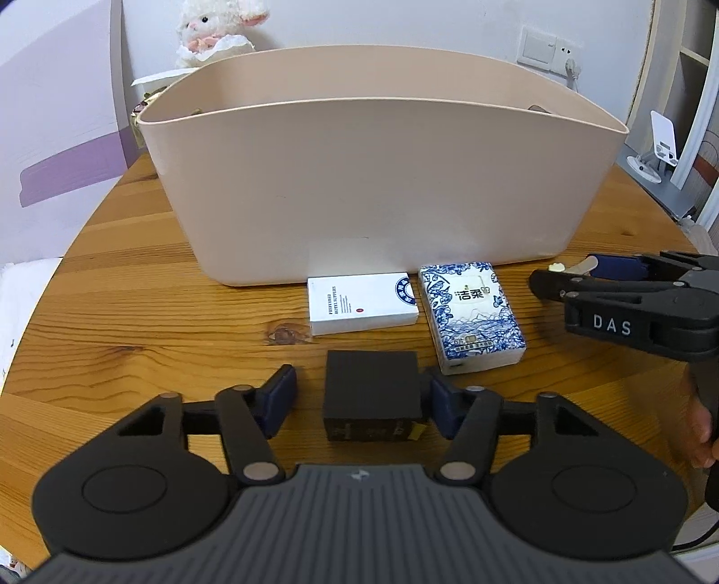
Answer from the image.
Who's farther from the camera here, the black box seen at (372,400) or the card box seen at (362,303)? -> card box
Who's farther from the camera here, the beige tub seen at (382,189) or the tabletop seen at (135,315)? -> tabletop
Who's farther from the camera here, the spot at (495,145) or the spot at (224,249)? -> spot at (224,249)
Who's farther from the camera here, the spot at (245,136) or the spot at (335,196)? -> spot at (335,196)
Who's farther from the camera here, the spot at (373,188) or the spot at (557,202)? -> spot at (557,202)
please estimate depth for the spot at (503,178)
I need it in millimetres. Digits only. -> 151
